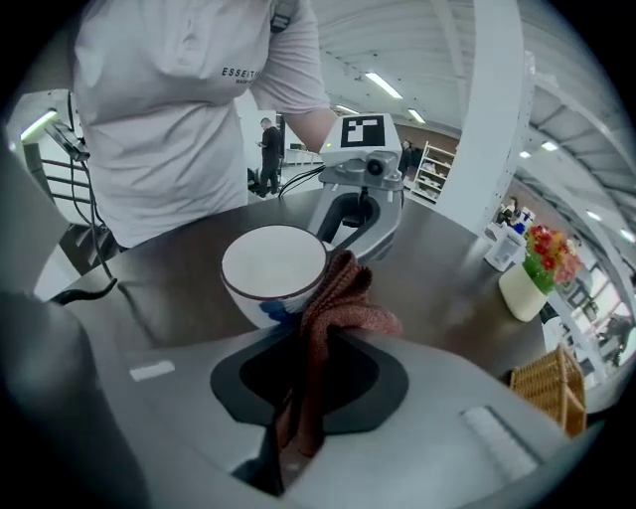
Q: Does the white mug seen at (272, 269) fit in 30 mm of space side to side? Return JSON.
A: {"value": false}
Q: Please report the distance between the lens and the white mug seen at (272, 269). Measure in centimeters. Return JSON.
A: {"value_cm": 8.4}
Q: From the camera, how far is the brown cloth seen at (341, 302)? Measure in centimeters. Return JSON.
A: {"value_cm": 7.8}
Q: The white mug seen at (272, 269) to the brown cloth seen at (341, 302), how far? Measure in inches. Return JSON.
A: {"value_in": 1.7}
